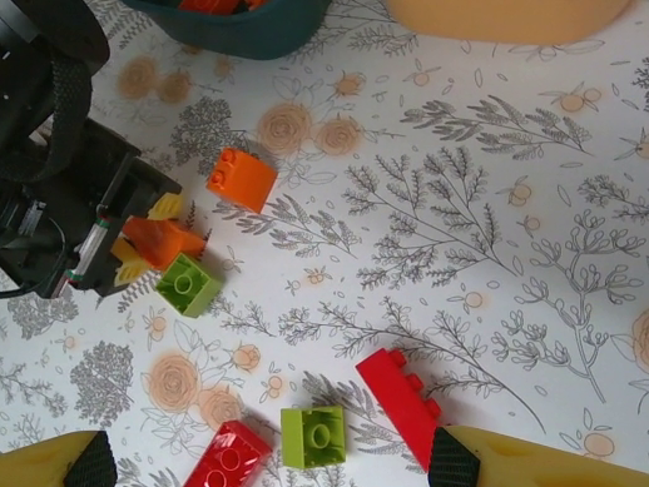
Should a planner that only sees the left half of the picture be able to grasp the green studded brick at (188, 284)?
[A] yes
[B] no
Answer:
A
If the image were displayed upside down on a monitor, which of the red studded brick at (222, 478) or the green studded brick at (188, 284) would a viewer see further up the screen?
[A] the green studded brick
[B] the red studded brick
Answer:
B
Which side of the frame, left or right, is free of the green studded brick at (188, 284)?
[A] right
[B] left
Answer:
A
